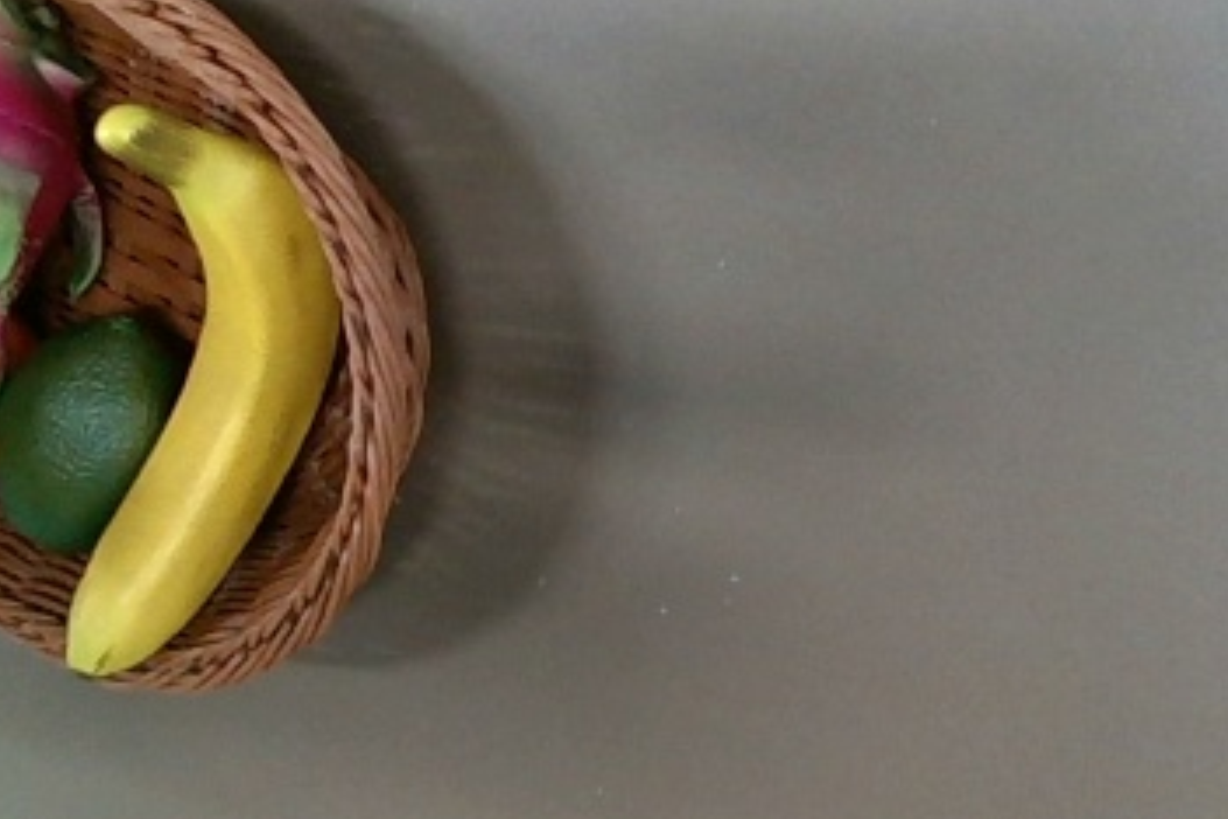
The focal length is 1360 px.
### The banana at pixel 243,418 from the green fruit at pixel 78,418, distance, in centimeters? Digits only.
6.1

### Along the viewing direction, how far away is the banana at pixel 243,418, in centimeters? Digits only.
43.1

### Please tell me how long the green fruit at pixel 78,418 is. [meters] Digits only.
0.081

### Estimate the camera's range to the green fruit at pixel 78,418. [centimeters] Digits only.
44.5

